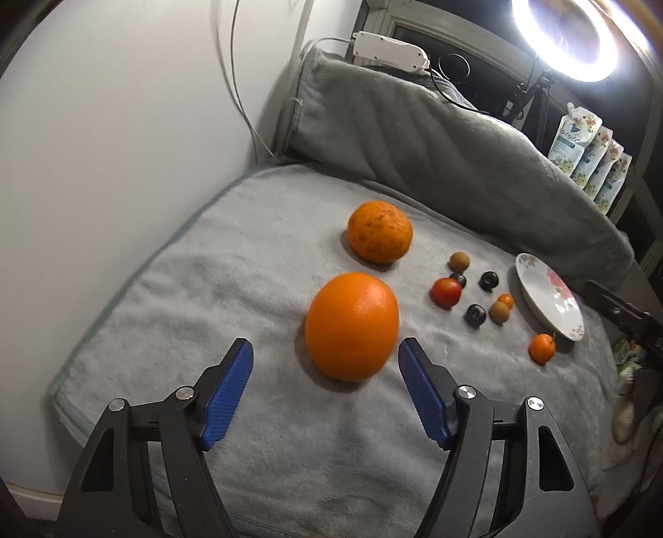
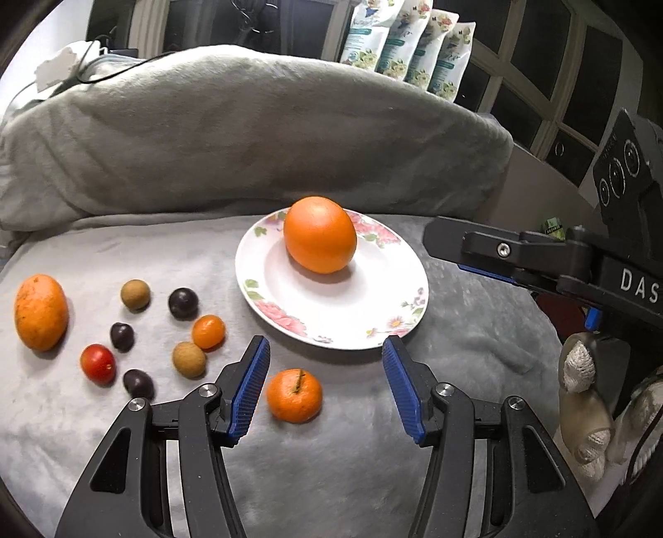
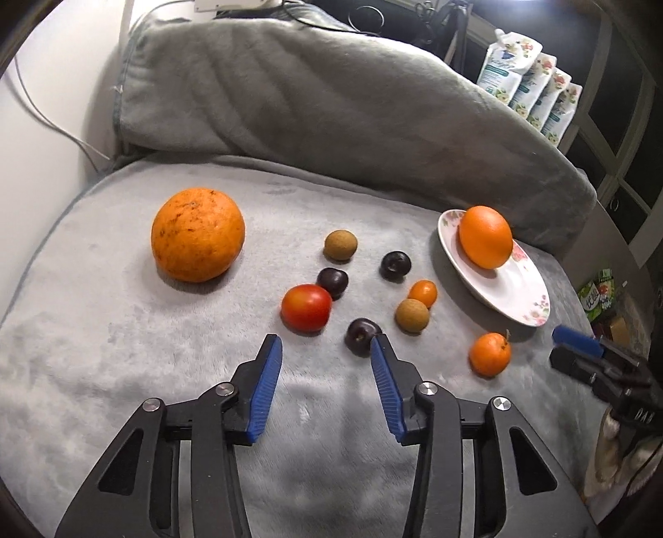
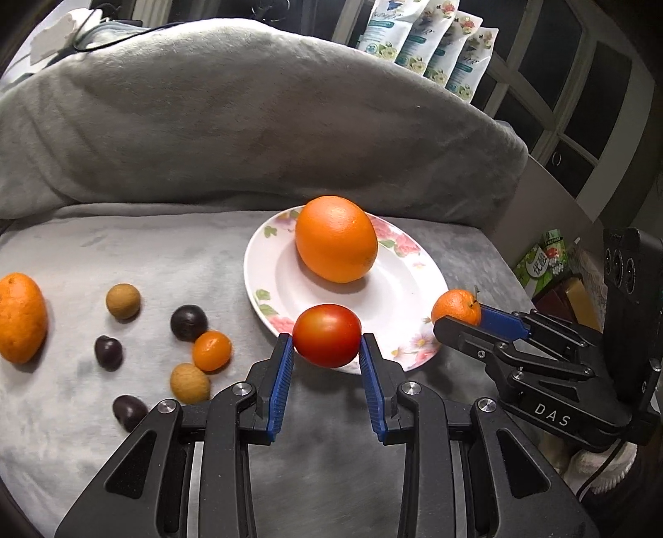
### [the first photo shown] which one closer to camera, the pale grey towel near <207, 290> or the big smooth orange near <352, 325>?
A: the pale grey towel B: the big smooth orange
B

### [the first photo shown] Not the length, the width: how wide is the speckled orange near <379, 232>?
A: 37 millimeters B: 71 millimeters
B

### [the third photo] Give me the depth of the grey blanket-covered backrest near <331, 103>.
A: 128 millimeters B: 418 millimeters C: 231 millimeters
C

